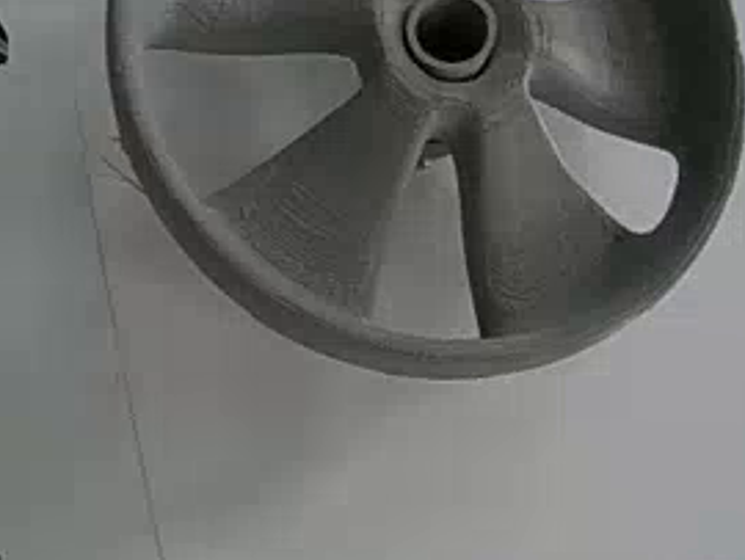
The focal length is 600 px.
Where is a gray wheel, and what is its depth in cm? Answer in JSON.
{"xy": [467, 51], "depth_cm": 25.9}
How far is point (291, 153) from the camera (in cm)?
25.8
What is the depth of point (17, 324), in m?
0.356
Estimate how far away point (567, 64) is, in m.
0.267
